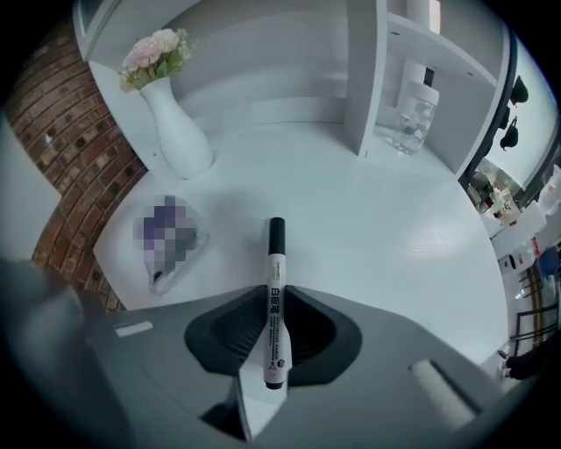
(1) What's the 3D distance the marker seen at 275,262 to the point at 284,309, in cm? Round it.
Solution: Estimated: 4 centimeters.
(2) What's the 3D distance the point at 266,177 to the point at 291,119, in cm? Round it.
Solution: Estimated: 31 centimeters.
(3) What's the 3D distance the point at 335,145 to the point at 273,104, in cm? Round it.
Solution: Estimated: 26 centimeters.
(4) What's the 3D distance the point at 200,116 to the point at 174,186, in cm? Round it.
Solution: Estimated: 41 centimeters.
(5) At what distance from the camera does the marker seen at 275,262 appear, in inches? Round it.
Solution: Somewhere near 4 inches.
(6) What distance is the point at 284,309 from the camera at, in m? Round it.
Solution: That's 0.10 meters.
